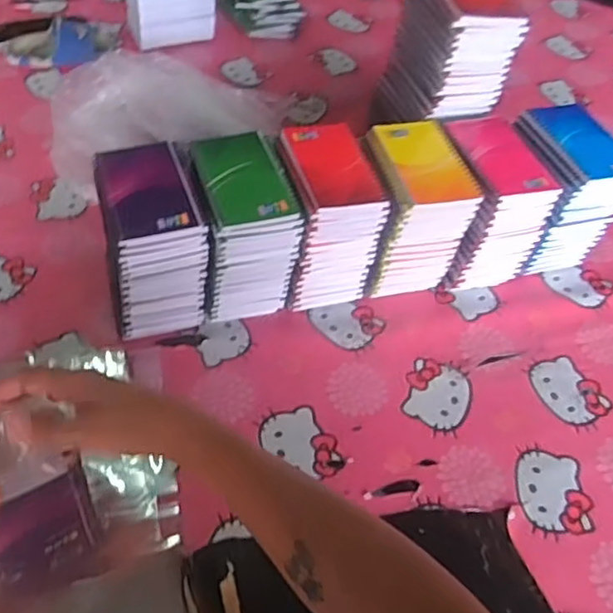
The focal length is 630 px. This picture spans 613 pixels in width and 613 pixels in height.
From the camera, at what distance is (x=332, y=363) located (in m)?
0.740

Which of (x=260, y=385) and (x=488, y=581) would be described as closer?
(x=488, y=581)

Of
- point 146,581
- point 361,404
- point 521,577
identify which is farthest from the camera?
point 361,404

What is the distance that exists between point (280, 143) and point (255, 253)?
14.0 centimetres

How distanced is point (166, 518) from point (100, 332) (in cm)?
22.0

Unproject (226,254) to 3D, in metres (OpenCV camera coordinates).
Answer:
(-0.083, -0.055, 0.642)

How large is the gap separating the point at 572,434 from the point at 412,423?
0.583ft

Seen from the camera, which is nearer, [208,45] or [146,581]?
[146,581]

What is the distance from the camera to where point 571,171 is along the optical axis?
742 mm

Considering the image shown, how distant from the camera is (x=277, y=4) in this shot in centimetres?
110.1

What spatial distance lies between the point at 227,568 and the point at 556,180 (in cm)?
54.5

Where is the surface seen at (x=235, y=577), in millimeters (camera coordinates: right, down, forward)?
(-65, 238, 596)

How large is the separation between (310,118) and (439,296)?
1.233 ft

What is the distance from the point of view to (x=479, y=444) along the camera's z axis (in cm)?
71.5

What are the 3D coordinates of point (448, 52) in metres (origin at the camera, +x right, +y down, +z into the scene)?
(0.164, -0.296, 0.723)

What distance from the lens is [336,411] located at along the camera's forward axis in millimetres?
705

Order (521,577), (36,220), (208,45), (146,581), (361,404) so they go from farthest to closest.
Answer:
1. (208,45)
2. (36,220)
3. (361,404)
4. (521,577)
5. (146,581)

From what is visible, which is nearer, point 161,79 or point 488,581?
point 488,581

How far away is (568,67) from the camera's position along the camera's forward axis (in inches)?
48.64

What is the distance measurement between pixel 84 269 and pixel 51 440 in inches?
14.53

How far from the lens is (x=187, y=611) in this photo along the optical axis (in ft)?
1.882

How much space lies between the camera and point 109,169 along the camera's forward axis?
0.617 m

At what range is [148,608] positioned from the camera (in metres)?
0.576
